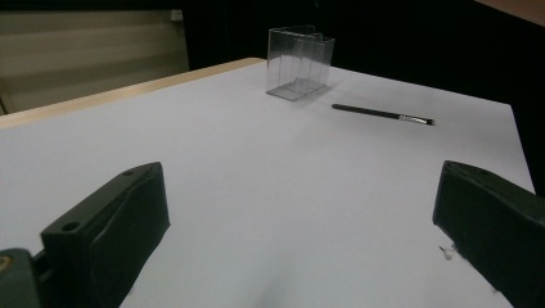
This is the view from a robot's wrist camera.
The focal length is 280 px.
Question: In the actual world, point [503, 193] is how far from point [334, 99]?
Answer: 430 mm

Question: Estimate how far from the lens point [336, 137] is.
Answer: 353 mm

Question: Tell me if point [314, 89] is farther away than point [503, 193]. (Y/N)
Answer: Y

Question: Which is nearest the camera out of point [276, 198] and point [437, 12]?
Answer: Point [276, 198]

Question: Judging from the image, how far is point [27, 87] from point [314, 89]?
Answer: 1353 mm

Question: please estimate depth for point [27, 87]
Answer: 1203 mm

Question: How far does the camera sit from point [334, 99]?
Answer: 476 mm

